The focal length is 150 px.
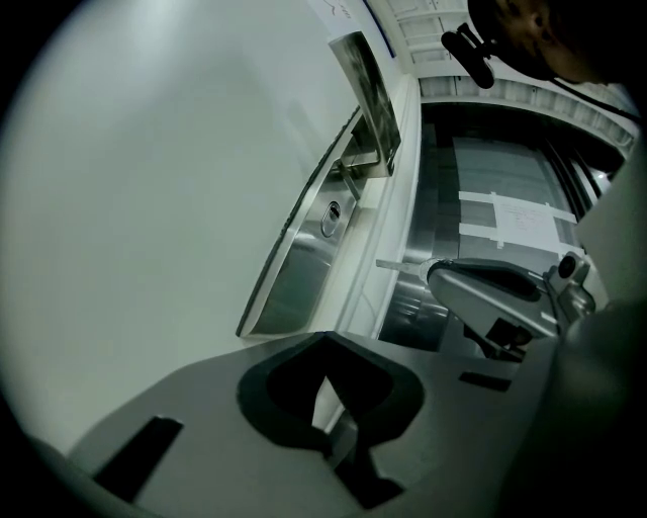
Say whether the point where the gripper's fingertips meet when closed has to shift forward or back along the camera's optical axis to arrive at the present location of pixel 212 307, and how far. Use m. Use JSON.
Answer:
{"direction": "back", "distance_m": 0.023}

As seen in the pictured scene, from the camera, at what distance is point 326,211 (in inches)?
5.57

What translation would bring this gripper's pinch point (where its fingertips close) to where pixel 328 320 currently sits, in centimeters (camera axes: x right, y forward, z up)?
(-0.2, 5.4, -1.6)

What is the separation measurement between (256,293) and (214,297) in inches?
1.22

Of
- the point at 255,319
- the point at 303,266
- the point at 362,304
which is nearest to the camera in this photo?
the point at 255,319

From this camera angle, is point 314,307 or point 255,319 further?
point 314,307

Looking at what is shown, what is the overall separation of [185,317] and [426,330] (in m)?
0.550

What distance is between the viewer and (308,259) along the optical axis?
0.137 metres

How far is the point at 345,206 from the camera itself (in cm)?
16.2

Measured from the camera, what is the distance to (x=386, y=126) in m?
0.099

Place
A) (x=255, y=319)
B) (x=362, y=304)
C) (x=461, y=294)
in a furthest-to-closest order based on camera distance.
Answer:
(x=362, y=304), (x=255, y=319), (x=461, y=294)

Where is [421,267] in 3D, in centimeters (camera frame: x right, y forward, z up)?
(8.5, 11.8, -0.8)

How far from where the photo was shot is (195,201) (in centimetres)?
6.9

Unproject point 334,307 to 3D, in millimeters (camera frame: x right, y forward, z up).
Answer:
(13, 167, -55)

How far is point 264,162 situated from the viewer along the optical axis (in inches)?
3.78

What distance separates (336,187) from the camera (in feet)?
0.481

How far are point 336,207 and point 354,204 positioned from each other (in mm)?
37

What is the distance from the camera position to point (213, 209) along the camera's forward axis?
7.9 cm

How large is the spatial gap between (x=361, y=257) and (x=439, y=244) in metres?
0.478

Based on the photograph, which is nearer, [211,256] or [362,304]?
[211,256]

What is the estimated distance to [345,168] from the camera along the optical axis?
0.147 meters

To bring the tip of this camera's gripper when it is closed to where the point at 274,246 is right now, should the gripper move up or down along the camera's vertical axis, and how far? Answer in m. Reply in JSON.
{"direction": "up", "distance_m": 0.063}

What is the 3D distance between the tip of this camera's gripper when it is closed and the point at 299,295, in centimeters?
4.4

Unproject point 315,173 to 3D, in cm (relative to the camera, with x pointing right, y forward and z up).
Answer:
(-0.7, 13.7, 8.3)

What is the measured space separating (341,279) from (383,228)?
103 mm

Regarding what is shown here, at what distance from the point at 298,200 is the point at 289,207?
0.038ft
